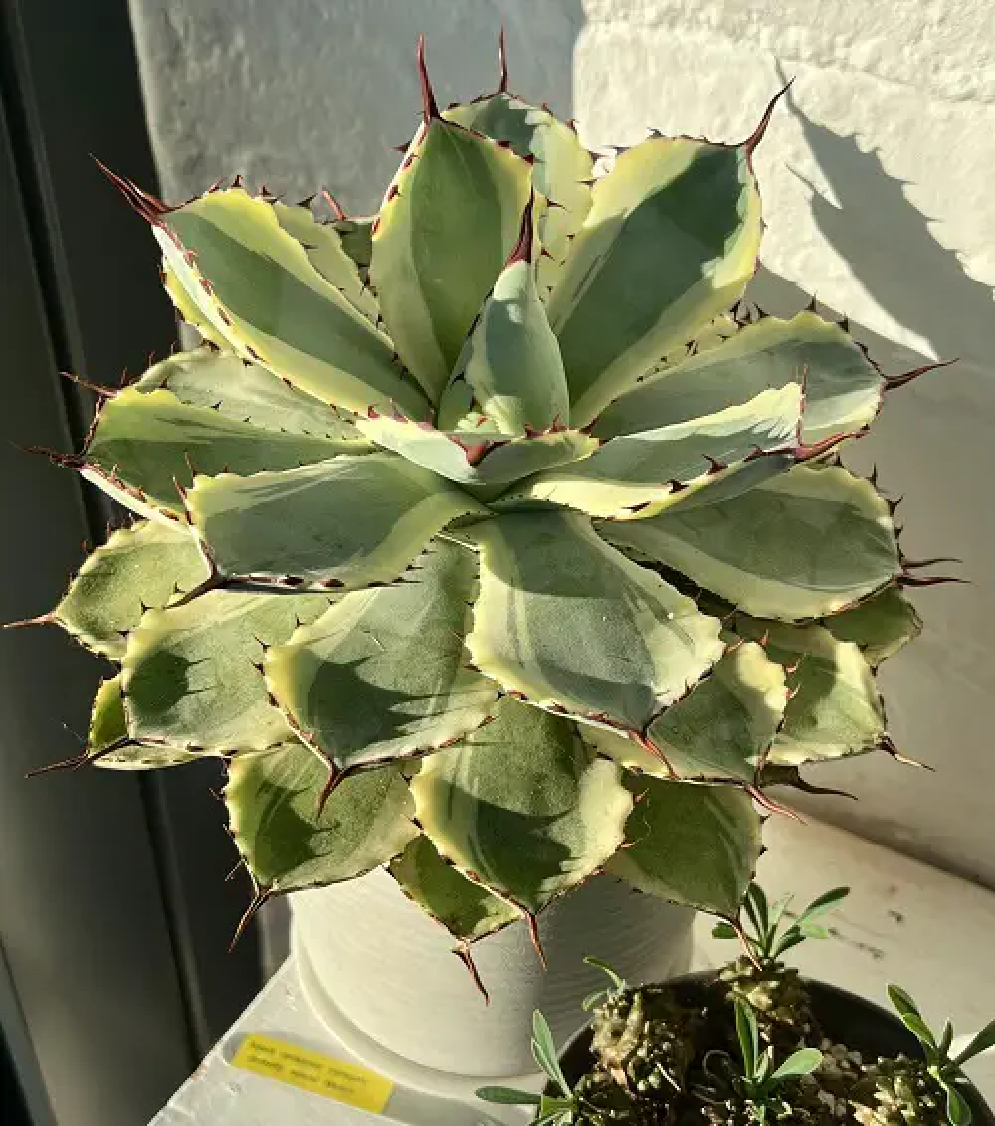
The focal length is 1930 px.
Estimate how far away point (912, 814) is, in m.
0.681
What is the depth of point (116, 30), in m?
0.695
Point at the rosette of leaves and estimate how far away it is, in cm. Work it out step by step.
Pixel: (490, 524)
Endpoints: (68, 460), (904, 563)
Size in the image = sqrt((904 - 68)**2 + (563 - 460)**2) = 842 px
True size ~ 22.2 cm
Depth = focal length * true size / size in the image = 1930 * 22.2 / 842 = 50.9 cm
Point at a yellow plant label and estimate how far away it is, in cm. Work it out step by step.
Pixel: (313, 1073)
Endpoints: (239, 1049), (389, 1097)
Size in the image = sqrt((389 - 239)**2 + (1097 - 1049)**2) = 157 px
True size ~ 5.1 cm
Depth = focal length * true size / size in the image = 1930 * 5.1 / 157 = 62.7 cm
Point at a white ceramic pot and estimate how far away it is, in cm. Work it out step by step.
Pixel: (438, 995)
Endpoints: (307, 991), (689, 951)
Size in the image = sqrt((689 - 307)**2 + (991 - 951)**2) = 384 px
True size ~ 11.3 cm
Depth = focal length * true size / size in the image = 1930 * 11.3 / 384 = 56.8 cm
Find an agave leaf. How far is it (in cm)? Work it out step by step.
Pixel: (323, 522)
Endpoints: (196, 526), (482, 510)
Size in the image = sqrt((482 - 196)**2 + (526 - 510)**2) = 286 px
True size ~ 7.1 cm
Depth = focal length * true size / size in the image = 1930 * 7.1 / 286 = 47.9 cm
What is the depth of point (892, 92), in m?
0.545
